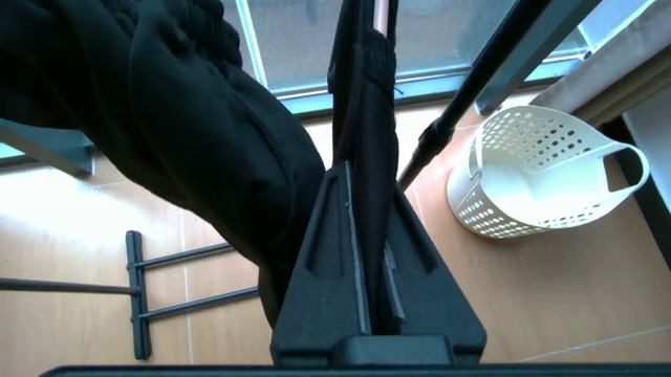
<question>What's the camera depth reading for pixel (x=62, y=240)?</question>
<answer>Close to 115 centimeters.</answer>
<question>Depth reading at pixel (x=564, y=153)?</question>
<answer>Pixel (x=564, y=153) sits about 104 centimeters away.</answer>
<question>300 centimeters — is pixel (x=17, y=202) closer than that to the camera?</question>
<answer>yes</answer>
<question>Is pixel (x=590, y=35) nearer to the camera than pixel (x=33, y=346), or the other way round?</question>
<answer>Pixel (x=33, y=346) sits closer.</answer>
